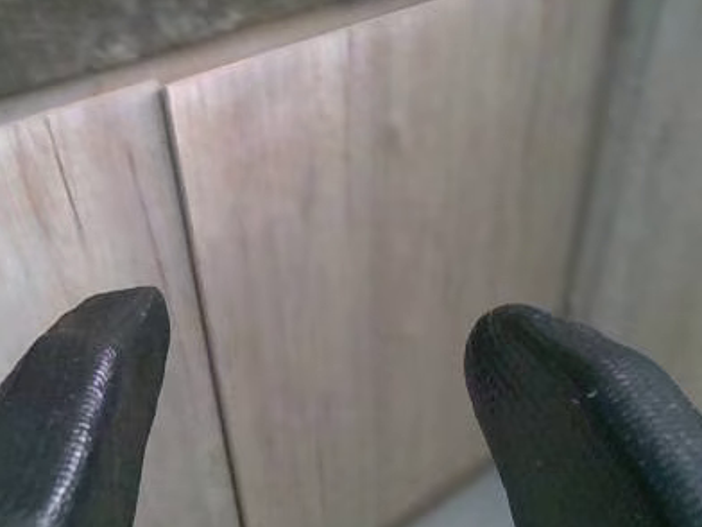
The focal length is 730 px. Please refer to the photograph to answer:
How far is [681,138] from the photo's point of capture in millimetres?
758

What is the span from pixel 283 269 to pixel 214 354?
92 mm

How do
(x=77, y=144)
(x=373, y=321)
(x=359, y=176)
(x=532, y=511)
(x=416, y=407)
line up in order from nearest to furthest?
(x=532, y=511) → (x=77, y=144) → (x=359, y=176) → (x=373, y=321) → (x=416, y=407)

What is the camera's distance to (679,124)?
75.3cm

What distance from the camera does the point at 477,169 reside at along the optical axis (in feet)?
2.35

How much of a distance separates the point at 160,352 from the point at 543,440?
0.05m

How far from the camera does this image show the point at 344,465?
0.83 m

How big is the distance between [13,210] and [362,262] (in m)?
0.33

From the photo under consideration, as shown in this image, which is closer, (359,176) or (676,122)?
(359,176)

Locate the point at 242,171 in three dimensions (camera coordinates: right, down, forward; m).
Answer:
(-0.081, -0.067, 0.532)

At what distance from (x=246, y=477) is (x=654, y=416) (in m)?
0.69

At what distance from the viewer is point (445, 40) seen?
607 mm

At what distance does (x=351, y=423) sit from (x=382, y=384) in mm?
55

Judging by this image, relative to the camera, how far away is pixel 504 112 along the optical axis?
2.306ft

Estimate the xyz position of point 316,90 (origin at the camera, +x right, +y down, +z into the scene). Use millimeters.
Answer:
(-28, -128, 542)

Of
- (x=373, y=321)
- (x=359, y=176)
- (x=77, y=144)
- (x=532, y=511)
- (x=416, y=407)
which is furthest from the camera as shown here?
(x=416, y=407)

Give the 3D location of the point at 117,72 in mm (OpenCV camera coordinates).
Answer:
(-145, -118, 436)

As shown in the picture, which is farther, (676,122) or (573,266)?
(573,266)

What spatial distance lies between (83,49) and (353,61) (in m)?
0.21

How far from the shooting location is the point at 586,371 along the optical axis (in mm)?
78

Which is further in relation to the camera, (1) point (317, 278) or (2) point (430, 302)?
(2) point (430, 302)

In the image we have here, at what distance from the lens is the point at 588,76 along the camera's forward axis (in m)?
0.77

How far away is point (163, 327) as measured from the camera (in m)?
0.10
